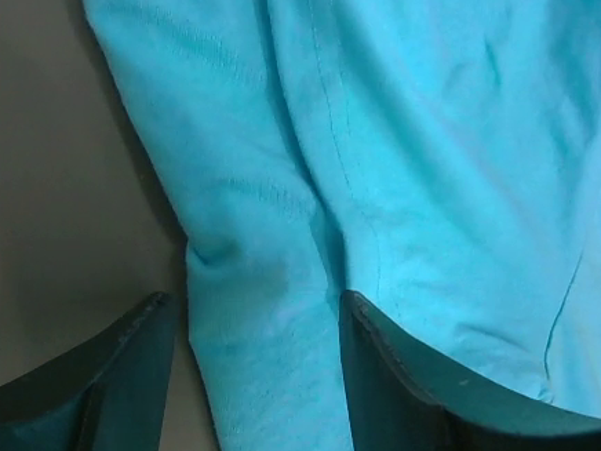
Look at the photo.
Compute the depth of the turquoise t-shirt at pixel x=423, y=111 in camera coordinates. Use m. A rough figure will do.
0.16 meters.

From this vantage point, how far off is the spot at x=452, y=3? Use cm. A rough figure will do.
19 centimeters.

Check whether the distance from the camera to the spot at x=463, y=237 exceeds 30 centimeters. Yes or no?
No.

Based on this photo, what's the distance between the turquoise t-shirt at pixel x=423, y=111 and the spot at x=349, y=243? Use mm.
44 millimeters.

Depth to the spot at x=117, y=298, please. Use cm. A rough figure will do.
14 centimeters.

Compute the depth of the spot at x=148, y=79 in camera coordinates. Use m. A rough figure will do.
0.13 meters.

